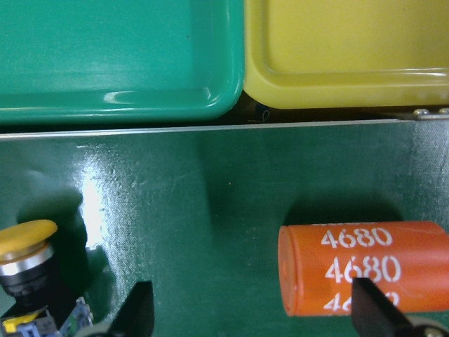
From the camera's view, to catch the yellow button located at (19, 238) before it topples sideways into the orange cylinder located at (403, 255), put the support on its left or right side? -> Right
Should the camera swing right or left to bring the yellow button located at (19, 238) toward the centre of the view? -> Left
Measuring the orange cylinder located at (403, 255)'s sideways offset from the gripper along the camera's right-to-left axis, is it negative or positive? -> Negative
